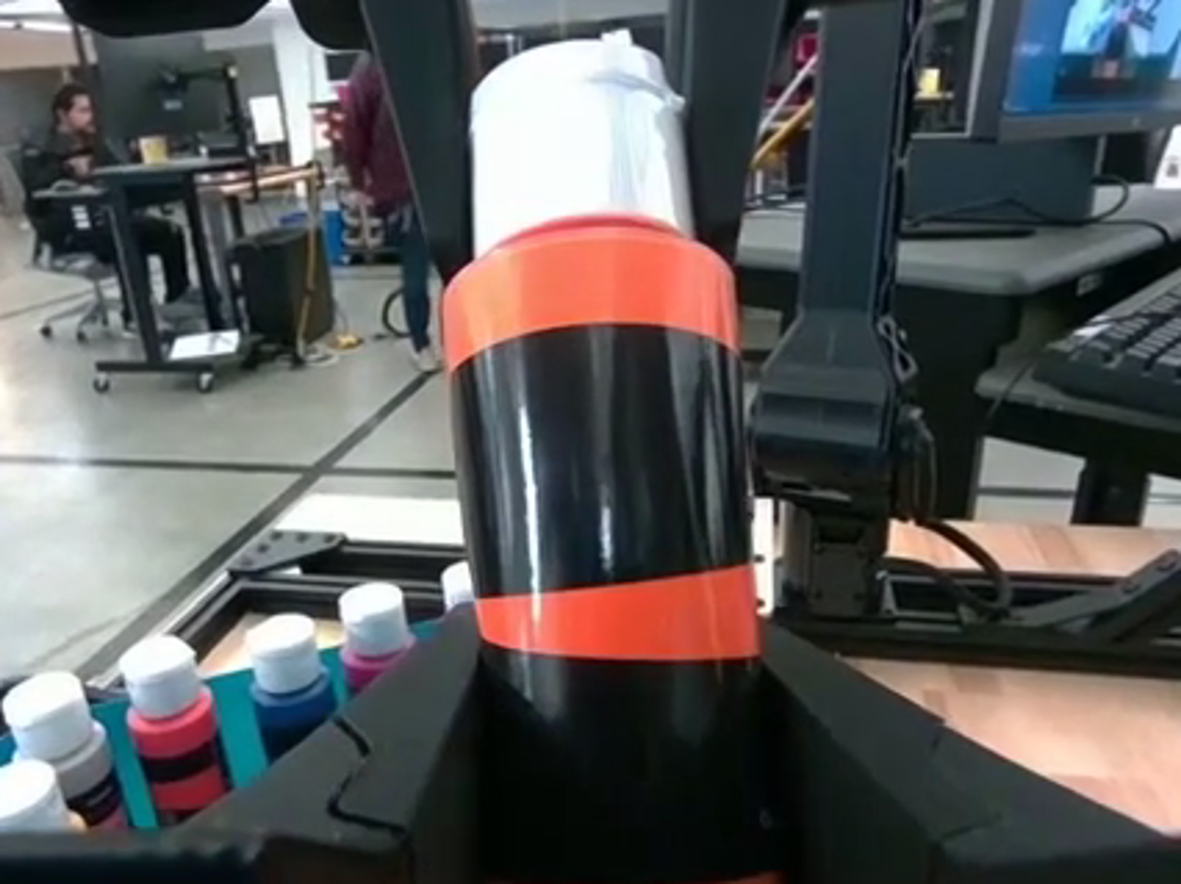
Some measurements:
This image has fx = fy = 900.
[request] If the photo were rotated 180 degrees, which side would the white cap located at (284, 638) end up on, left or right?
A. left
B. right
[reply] B. right
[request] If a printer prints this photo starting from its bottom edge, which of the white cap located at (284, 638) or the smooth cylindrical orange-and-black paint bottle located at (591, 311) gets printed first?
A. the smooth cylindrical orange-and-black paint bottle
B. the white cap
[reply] B. the white cap
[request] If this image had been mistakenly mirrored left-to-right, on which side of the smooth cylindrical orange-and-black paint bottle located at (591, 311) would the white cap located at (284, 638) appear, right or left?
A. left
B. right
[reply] B. right
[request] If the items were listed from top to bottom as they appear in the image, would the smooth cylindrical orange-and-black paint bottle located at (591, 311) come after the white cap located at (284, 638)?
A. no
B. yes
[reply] A. no
